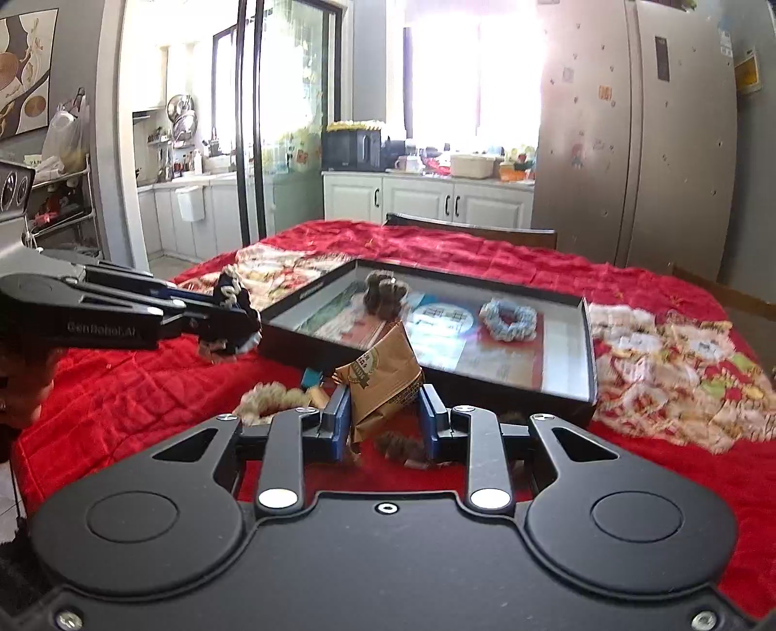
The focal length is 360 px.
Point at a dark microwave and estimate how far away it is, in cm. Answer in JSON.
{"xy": [350, 148], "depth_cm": 213.4}
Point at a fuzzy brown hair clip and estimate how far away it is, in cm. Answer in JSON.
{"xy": [382, 293], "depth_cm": 41.1}
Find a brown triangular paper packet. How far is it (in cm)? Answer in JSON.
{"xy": [379, 381], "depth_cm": 13.9}
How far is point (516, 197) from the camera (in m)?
1.75
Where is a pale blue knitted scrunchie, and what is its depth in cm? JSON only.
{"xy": [508, 318], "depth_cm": 39.6}
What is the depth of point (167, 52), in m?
2.76
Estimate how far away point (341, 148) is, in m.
2.17
